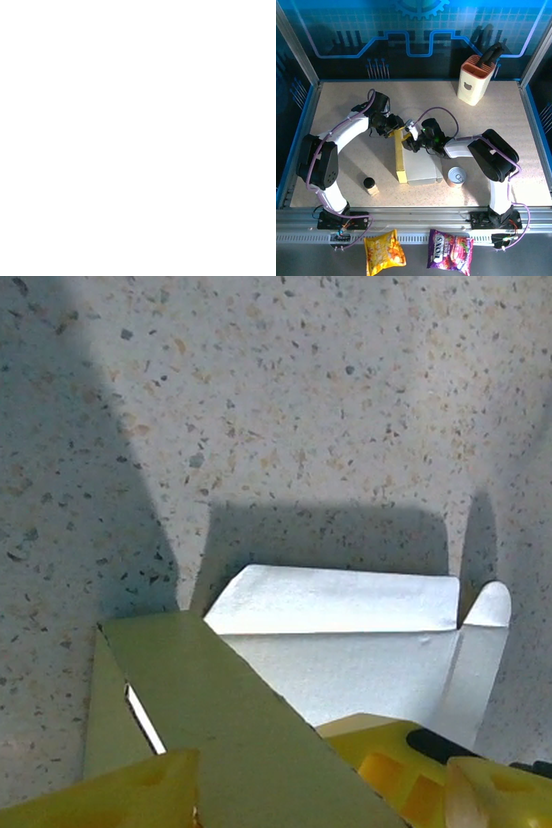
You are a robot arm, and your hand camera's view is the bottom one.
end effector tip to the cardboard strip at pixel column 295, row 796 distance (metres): 0.006
